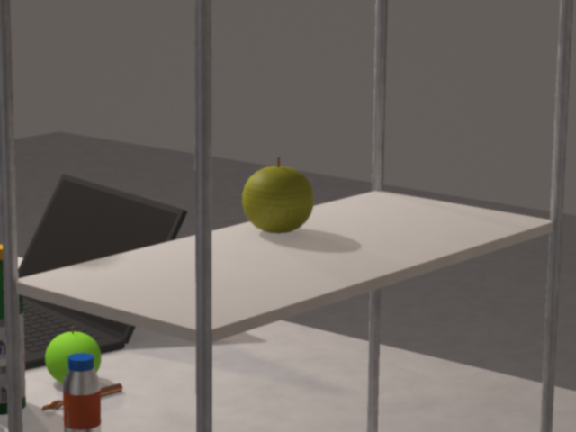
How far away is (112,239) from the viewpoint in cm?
226.0

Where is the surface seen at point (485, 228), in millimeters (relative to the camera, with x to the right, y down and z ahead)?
(191, 12, 1504)

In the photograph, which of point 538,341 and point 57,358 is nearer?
point 57,358

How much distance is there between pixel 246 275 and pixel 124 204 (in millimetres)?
978

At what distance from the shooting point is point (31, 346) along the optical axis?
83.33 inches

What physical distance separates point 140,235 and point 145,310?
1009 mm

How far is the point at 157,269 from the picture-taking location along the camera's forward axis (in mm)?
1338

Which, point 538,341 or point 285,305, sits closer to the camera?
point 285,305

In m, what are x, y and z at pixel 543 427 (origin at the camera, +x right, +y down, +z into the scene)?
(0.260, 0.215, 1.580)

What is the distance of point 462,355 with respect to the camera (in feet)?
14.566

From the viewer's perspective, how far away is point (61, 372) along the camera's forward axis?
1973mm

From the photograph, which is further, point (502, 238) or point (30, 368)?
point (30, 368)

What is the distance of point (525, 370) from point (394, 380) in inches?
92.34

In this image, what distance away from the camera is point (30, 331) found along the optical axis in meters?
2.185

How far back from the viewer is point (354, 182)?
6884 mm

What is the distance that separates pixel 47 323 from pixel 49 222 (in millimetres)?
221

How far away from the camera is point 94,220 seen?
7.584 feet

